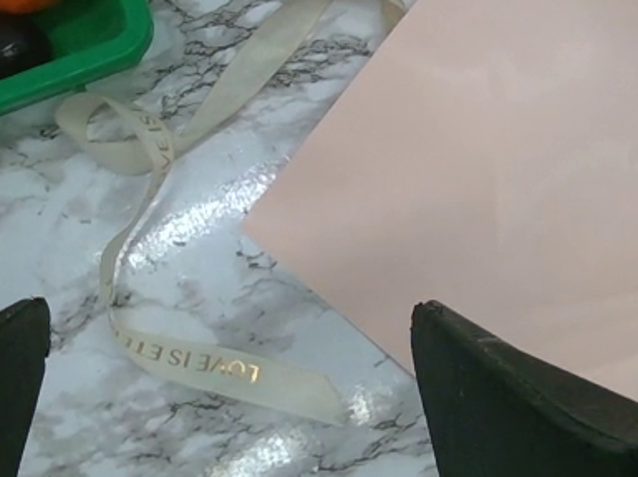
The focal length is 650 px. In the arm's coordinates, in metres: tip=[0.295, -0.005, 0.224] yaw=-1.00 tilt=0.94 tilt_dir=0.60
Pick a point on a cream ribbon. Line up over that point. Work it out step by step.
Cream ribbon: at (262, 381)
Spot straight below the gripper: (257, 290)
Offset right in the image ~ 0.002 m
Offset up in the image ~ -0.050 m
Image right, in the arm's axes = (cos(yaw), sin(yaw)) = (cos(-1.00), sin(-1.00)) = (0.540, -0.841)
Image up, in the arm's axes = (-sin(yaw), cos(yaw)) = (0.841, 0.540)
Move = offset right * image right + offset up * image up = 0.002 * (0.540, -0.841) + (-0.050) * (0.841, 0.540) = (-0.041, -0.029) m
Goal = tip + move = (0.295, -0.005) + (-0.041, -0.029) = (0.254, -0.034) m
Length of the move = sqrt((-0.041)**2 + (-0.029)**2) = 0.050 m
Lined up before the move (within 0.02 m)? 0.050 >= 0.02, so no
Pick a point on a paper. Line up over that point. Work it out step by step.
Paper: at (551, 159)
Spot straight below the gripper: (257, 290)
Offset right in the image ~ 0.160 m
Offset up in the image ~ 0.070 m
Image right, in the arm's axes = (cos(yaw), sin(yaw)) = (cos(-1.00), sin(-1.00)) = (0.540, -0.841)
Image up, in the arm's axes = (-sin(yaw), cos(yaw)) = (0.841, 0.540)
Move = offset right * image right + offset up * image up = 0.160 * (0.540, -0.841) + 0.070 * (0.841, 0.540) = (0.145, -0.097) m
Goal = tip + move = (0.295, -0.005) + (0.145, -0.097) = (0.440, -0.102) m
Length of the move = sqrt(0.145**2 + (-0.097)**2) = 0.174 m
Lined up before the move (within 0.02 m)? 0.174 >= 0.02, so no
